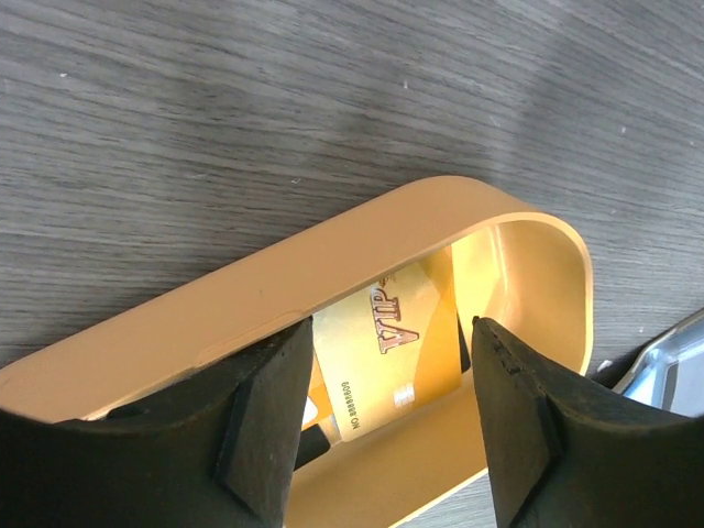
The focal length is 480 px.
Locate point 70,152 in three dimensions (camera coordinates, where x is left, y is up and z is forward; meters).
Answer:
(0.066, 0.026, 0.118)

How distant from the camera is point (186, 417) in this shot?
2.82 inches

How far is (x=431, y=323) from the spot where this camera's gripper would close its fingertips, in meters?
0.03

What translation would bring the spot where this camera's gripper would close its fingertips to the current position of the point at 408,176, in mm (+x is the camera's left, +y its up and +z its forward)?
(-7, 47, 3)

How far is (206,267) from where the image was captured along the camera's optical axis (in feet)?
0.47

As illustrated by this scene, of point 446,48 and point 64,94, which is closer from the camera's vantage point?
point 64,94

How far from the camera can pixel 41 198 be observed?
4.73 inches

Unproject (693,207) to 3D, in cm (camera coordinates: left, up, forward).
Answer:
(-16.2, 2.7, 21.0)

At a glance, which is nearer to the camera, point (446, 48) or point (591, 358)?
point (446, 48)

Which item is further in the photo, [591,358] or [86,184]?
[591,358]

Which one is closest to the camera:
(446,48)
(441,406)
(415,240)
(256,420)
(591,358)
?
(256,420)

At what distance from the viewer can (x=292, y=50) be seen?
12.3 centimetres

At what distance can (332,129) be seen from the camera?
136 millimetres

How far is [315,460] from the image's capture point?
0.602 ft

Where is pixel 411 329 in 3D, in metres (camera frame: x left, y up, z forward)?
(-0.022, -0.023, 0.167)

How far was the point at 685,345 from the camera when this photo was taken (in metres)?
0.24

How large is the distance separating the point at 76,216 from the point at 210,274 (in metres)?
0.04

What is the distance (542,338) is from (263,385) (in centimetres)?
11.5

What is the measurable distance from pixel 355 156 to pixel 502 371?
0.08m

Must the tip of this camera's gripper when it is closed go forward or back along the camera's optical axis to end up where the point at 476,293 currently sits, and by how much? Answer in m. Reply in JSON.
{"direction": "forward", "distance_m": 0.027}

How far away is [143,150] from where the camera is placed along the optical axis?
123mm

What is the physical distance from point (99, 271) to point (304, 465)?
0.10 m

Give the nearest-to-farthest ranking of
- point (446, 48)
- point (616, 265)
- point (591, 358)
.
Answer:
point (446, 48) < point (616, 265) < point (591, 358)

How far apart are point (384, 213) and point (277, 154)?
3.4cm

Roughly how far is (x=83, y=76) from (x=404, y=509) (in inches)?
6.15

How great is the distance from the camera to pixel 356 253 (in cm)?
12.0

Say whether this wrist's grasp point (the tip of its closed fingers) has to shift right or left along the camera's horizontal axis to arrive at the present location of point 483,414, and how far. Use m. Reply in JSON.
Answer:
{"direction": "right", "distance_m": 0.022}
